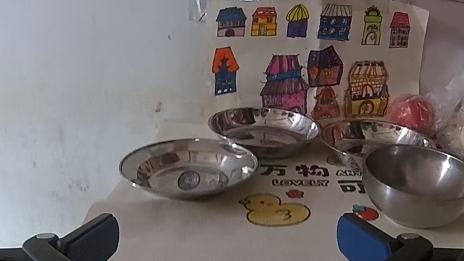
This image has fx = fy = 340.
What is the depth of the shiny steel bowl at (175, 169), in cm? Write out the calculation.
Real size ≈ 15.5 cm
Edges: (121, 173), (257, 164)
Size in the image = √((257 - 121)² + (173 - 164)²) = 136 px
Depth = focal length · real size / size in the image = 340 · 15.5 / 136 = 38.8 cm
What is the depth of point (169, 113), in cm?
59.1
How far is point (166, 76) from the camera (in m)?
0.569
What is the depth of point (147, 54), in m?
0.559
